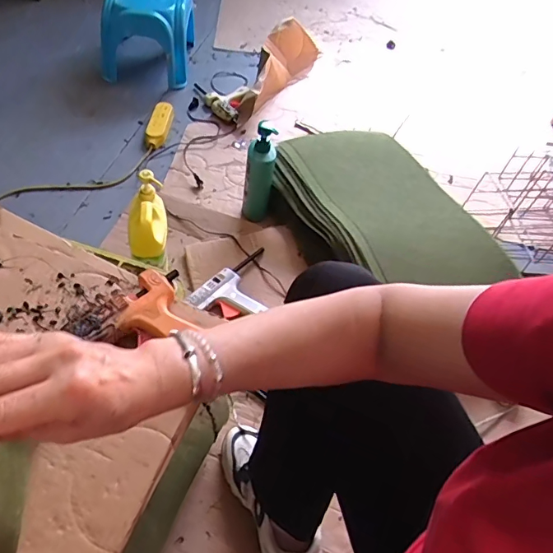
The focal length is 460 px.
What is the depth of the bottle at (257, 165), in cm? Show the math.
Edge pixels: (266, 121), (250, 221)
Physical size ≈ 23.9 cm
Apparent size = √((266 - 250)² + (221 - 121)²) = 101 px
Distance from the camera = focal length · physical size / apparent size = 460 · 23.9 / 101 = 108.9 cm
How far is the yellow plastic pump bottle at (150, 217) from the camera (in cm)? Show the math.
Edge pixels: (147, 169), (147, 263)
Physical size ≈ 18.6 cm
Apparent size = 263 - 169 = 94 px
Distance from the camera = focal length · physical size / apparent size = 460 · 18.6 / 94 = 91.0 cm
